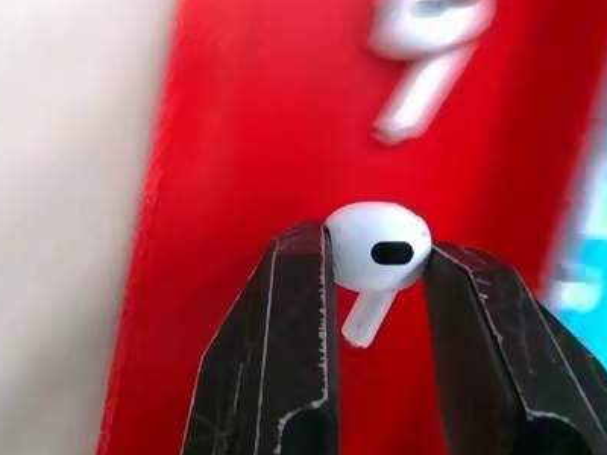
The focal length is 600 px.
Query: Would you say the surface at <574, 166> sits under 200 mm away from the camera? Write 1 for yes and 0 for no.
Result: 1
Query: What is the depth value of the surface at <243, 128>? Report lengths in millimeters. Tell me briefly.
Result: Estimated at 119 mm.
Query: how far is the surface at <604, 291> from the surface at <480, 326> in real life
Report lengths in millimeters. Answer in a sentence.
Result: I get 91 mm.
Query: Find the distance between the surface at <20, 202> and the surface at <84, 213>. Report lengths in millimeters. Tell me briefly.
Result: Approximately 12 mm.
